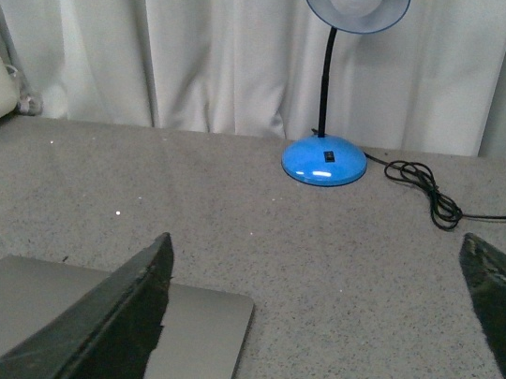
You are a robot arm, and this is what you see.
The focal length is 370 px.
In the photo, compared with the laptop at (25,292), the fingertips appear higher.
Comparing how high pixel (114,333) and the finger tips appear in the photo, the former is lower.
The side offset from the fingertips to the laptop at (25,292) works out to 28 cm to the left.
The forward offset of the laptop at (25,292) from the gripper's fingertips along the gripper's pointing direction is 19 cm.
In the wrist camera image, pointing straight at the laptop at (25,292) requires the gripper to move down.
